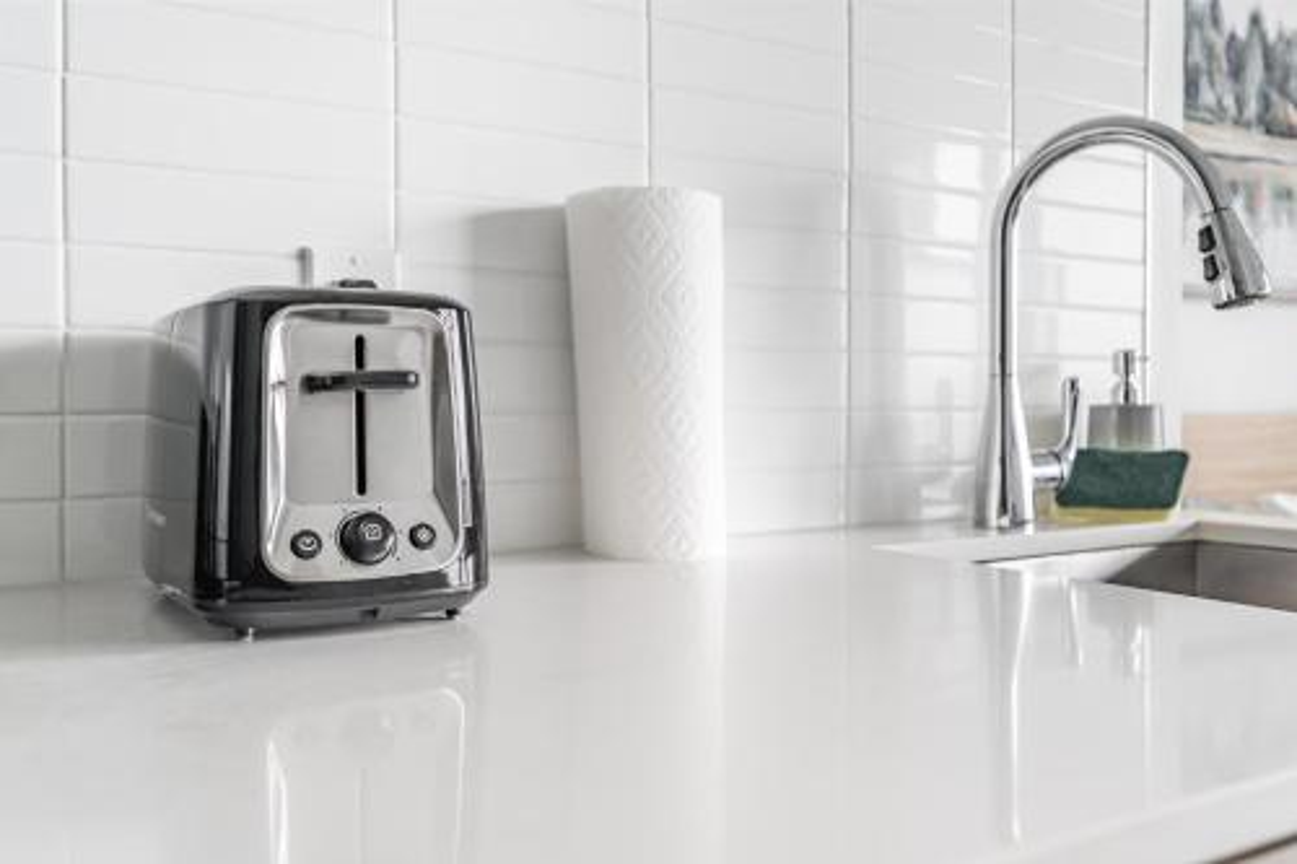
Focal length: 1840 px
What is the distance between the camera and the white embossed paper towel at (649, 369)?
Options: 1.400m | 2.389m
1.400m
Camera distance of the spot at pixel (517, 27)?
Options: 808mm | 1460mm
1460mm
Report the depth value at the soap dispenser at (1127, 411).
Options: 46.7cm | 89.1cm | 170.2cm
170.2cm
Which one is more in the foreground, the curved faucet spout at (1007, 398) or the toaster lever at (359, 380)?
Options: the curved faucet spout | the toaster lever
the toaster lever
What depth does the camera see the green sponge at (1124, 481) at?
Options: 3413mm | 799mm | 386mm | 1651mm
1651mm
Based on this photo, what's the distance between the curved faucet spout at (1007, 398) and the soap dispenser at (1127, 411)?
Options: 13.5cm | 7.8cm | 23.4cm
13.5cm
